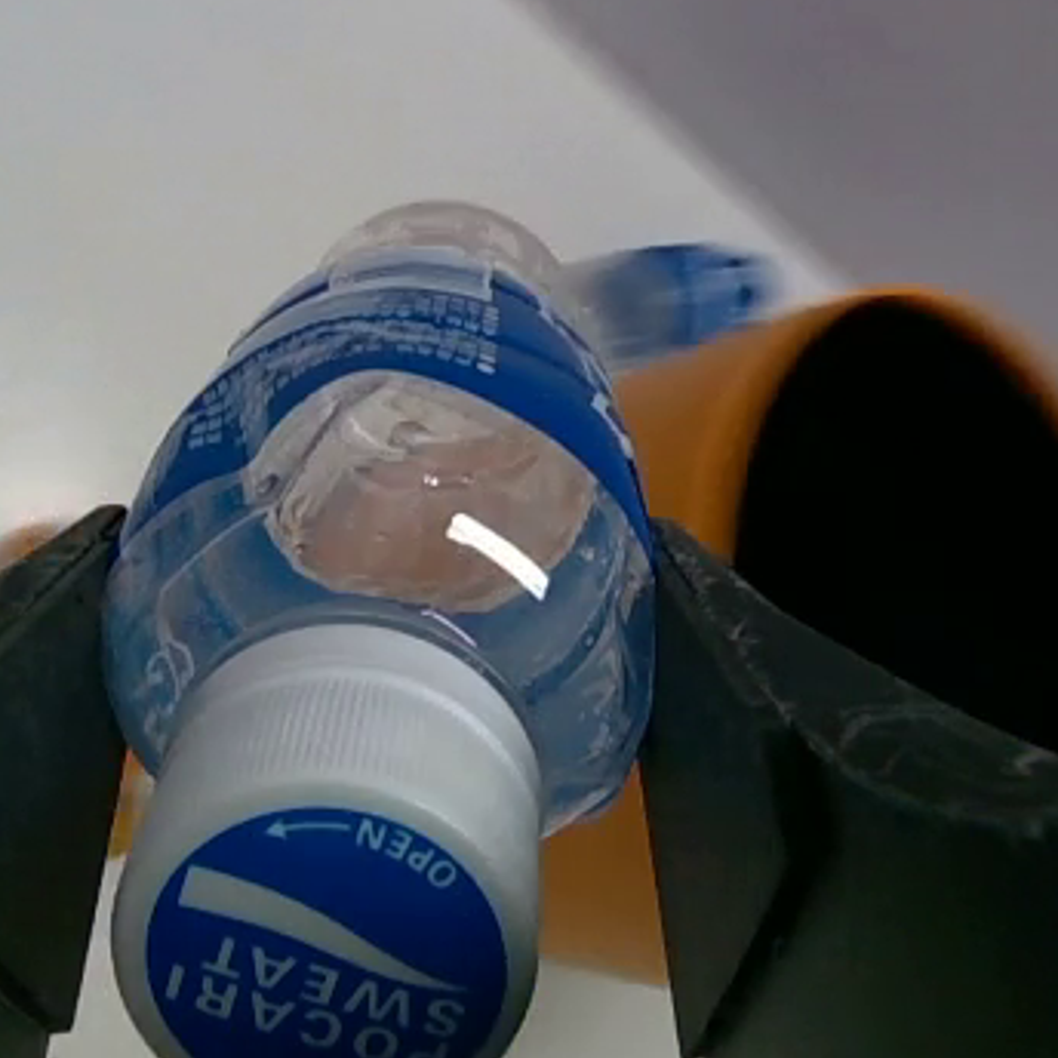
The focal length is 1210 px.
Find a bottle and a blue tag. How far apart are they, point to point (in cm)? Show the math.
Bottle: pixel (379, 601), depth ≈ 10.5 cm
Blue tag: pixel (324, 954), depth ≈ 8.6 cm
Difference in the image plane ≈ 2.3 cm
Depth difference = 10.5 − 8.6 = 1.9 cm
Distance = √(difference in the image plane² + depth difference²) = √(2.3² + 1.9²) = 3.0 cm
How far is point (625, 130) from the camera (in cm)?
71.1
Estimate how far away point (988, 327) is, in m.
0.403
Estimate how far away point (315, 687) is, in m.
0.092
